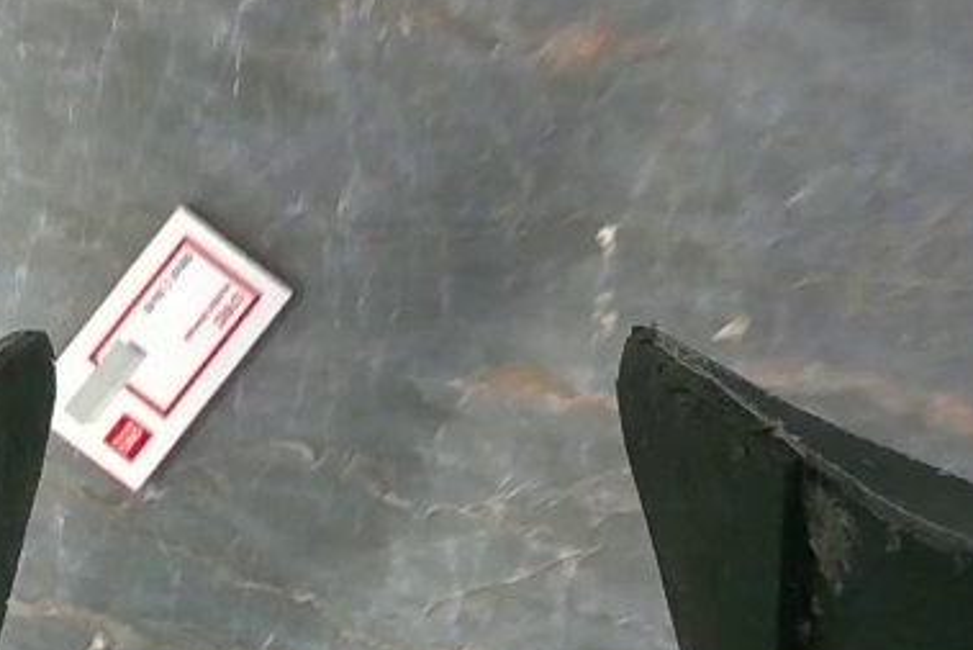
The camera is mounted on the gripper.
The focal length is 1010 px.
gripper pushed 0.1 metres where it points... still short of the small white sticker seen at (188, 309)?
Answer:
no
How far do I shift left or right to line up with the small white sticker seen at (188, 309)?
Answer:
4.0 centimetres left, approximately.
